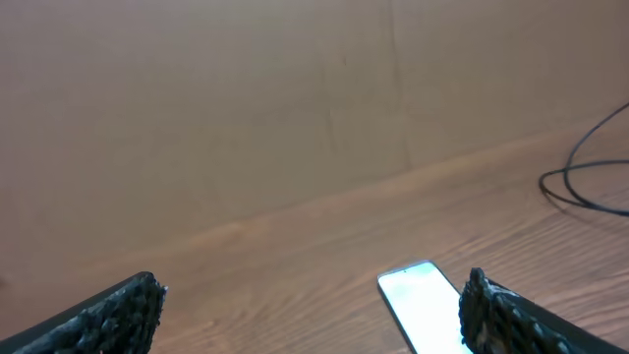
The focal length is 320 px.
> Which sits further from the lens, the spot at pixel (63, 122) or the spot at pixel (48, 330)?
a) the spot at pixel (63, 122)
b) the spot at pixel (48, 330)
a)
> What distance is the spot at pixel (567, 54) from the camera at?
a) 26.0 inches
b) 14.8 inches
a)
> I'm trying to figure out if the spot at pixel (534, 307) or the spot at pixel (147, 51) is closer to the camera. Which?
a) the spot at pixel (147, 51)
b) the spot at pixel (534, 307)
b)
> How far is the spot at pixel (592, 239) from where the picture was taken?
a) 15.2 inches
b) 8.9 inches
a)
> What's the distance to the spot at pixel (284, 259) from the camera position?
a) 19.2 inches
b) 13.7 inches
a)
> So how far is the spot at pixel (284, 259) from the spot at pixel (147, 51)?
a) 7.8 inches
b) 11.1 inches
c) 22.6 inches
d) 15.9 inches
d)
